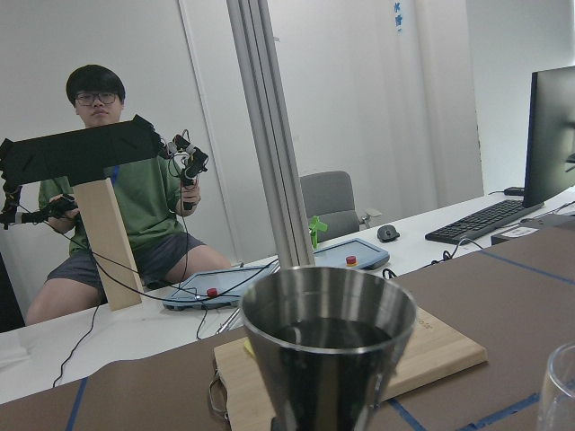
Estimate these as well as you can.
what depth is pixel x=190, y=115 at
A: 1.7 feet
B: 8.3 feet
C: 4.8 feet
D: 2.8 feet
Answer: B
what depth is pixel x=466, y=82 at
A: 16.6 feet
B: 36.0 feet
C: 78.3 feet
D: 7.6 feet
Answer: D
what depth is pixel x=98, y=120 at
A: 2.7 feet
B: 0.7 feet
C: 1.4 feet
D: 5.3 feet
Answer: D
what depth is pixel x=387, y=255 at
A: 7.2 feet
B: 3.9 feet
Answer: B
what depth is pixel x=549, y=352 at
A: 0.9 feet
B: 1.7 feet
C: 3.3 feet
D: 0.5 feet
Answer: B
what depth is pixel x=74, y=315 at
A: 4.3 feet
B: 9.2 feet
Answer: A
